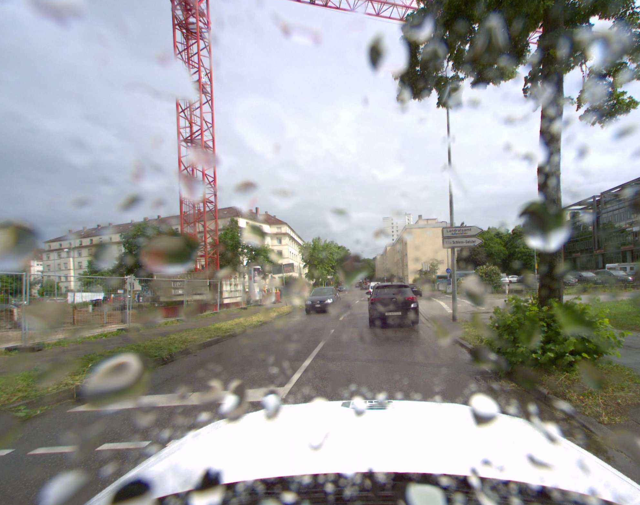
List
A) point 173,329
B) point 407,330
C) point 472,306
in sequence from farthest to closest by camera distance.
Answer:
point 472,306, point 173,329, point 407,330

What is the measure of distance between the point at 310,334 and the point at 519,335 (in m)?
6.51

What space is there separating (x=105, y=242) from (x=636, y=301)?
98.1 metres

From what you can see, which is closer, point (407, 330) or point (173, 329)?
point (407, 330)

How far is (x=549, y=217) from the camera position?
464 cm

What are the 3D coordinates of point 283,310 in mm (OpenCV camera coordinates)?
(-2115, 3631, 19817)

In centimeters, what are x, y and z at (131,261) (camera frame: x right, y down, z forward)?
(-2299, 132, 4297)

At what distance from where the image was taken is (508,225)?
9.92 m

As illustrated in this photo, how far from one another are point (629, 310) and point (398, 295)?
7.50 meters

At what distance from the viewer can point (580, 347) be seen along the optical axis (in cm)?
419

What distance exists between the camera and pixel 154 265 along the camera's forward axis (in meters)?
41.4

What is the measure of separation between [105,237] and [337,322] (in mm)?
89794

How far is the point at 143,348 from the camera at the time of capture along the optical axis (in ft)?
26.5

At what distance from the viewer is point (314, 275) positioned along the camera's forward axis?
61183 millimetres

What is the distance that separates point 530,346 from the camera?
431 centimetres

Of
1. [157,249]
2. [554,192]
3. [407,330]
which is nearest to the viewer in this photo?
[554,192]

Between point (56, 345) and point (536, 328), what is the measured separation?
12.2 meters

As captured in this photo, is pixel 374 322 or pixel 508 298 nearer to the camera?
pixel 508 298

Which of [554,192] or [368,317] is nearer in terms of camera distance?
[554,192]

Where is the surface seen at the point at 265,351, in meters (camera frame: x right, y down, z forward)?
(-1.26, 2.37, 7.59)

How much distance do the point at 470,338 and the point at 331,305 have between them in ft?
37.3

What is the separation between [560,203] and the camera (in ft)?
15.2

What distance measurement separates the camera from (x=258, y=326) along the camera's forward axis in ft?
43.4
